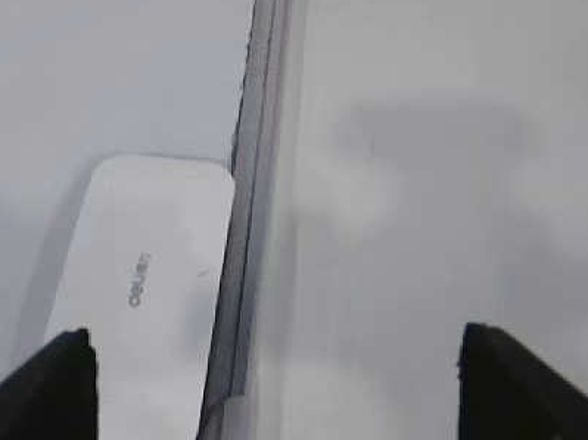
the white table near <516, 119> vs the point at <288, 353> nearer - The point at <288, 353>.
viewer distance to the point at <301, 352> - 31.5 cm.
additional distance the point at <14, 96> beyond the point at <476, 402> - 24.9 cm.
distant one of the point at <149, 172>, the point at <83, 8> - The point at <83, 8>.
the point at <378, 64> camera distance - 39.9 cm.
